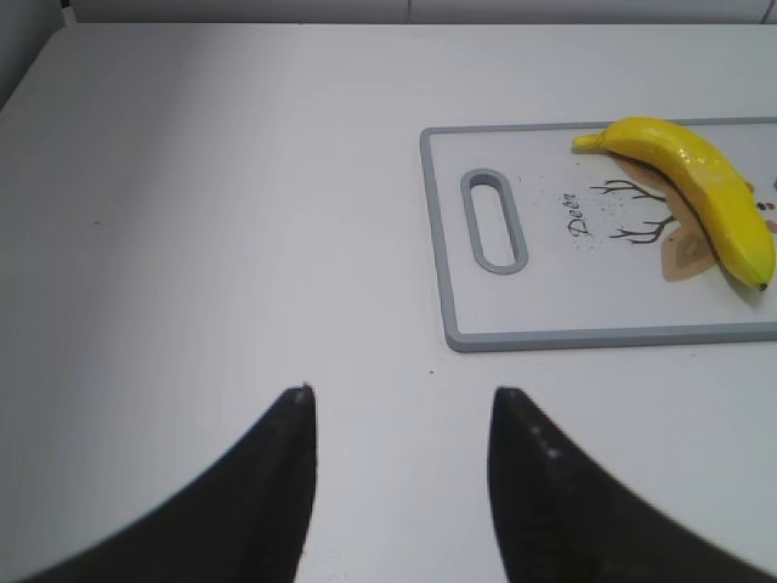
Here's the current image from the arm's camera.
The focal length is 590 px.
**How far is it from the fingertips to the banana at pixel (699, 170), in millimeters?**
Distance is 419 millimeters.

